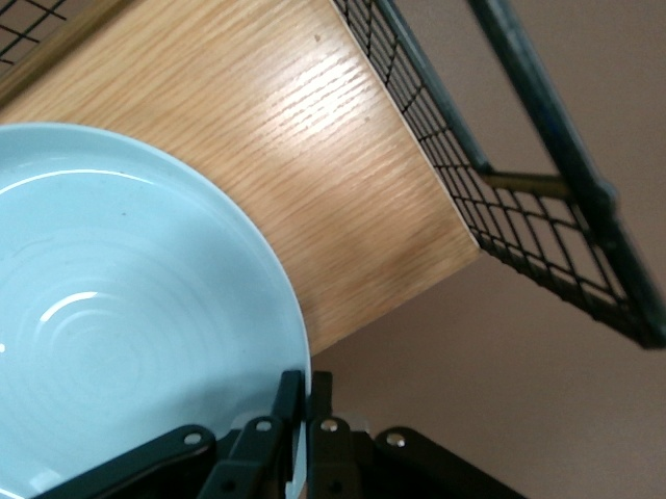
The point at [561, 338] and the point at [270, 110] differ in depth, and the closer of them is the point at [270, 110].
Of the point at [512, 372] and the point at [479, 242], the lower depth value goes to the point at [479, 242].
The camera sees the point at [591, 355] at a depth of 33 centimeters.
